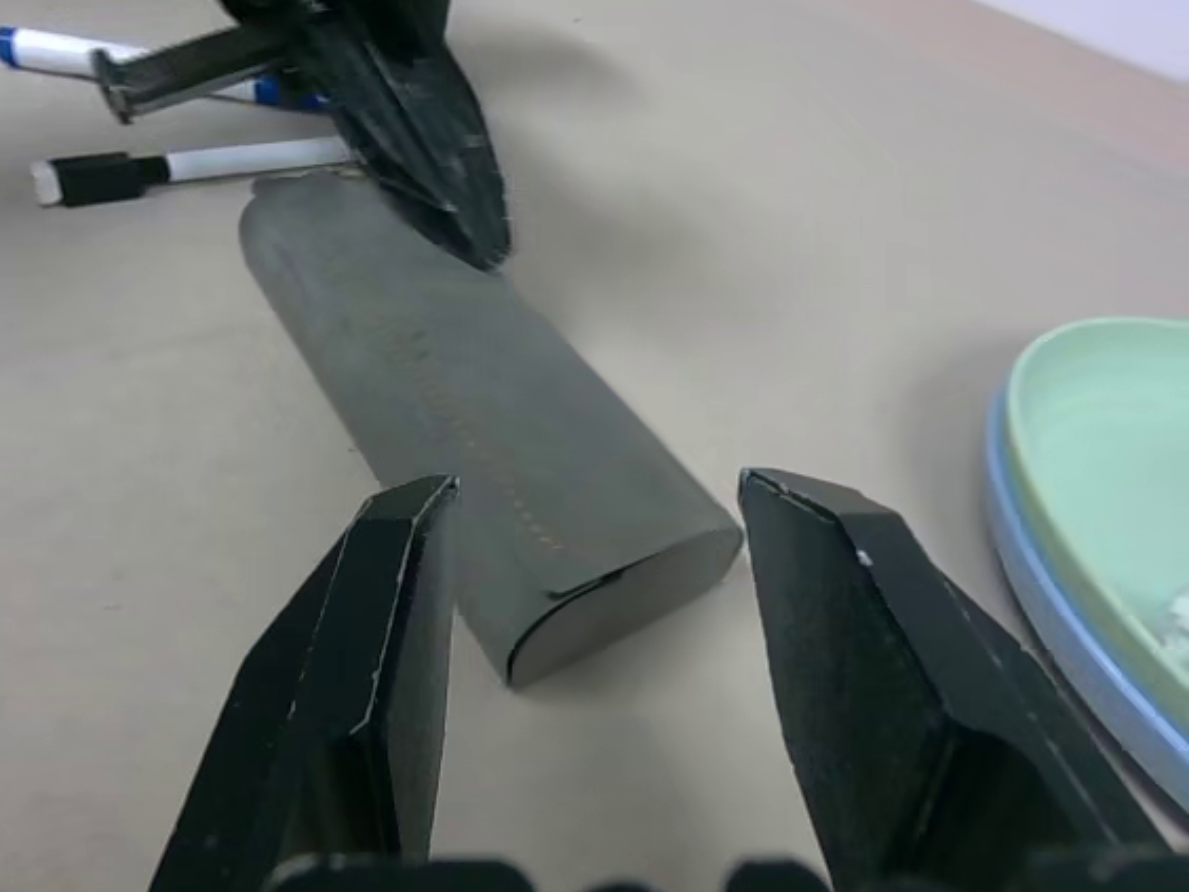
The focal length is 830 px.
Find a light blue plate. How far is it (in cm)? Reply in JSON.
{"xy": [1120, 707], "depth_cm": 15.5}
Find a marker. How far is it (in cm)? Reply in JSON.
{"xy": [47, 53], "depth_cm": 30.1}
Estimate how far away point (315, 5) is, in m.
0.20
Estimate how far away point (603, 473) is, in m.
0.17
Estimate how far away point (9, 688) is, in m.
0.15
